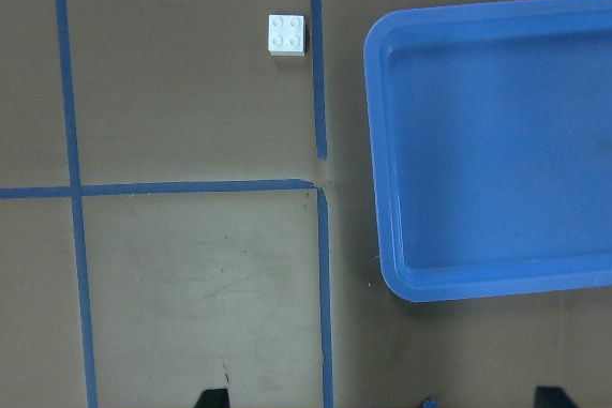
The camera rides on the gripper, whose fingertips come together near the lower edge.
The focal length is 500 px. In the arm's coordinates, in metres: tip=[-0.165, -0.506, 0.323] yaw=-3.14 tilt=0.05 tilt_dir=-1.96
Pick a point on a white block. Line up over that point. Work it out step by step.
White block: pixel (286, 28)
Spot straight below the gripper: (354, 251)
Offset right in the image ≈ -0.059 m
Offset up in the image ≈ 0.210 m
Image right, in the arm's axes = (cos(yaw), sin(yaw)) = (cos(-3.14), sin(-3.14)) = (-1.000, -0.002)
Image up, in the arm's axes = (-sin(yaw), cos(yaw)) = (0.002, -1.000)
Move = offset right · image right + offset up · image up = -0.059 · (-1.000, -0.002) + 0.210 · (0.002, -1.000) = (0.059, -0.210) m
Target = tip + move = (-0.165, -0.506) + (0.059, -0.210) = (-0.106, -0.716) m
Distance to move = √(0.059² + (-0.210)²) = 0.218 m
Lined up before the move (within 0.02 m)? 0.218 ≥ 0.02, so no
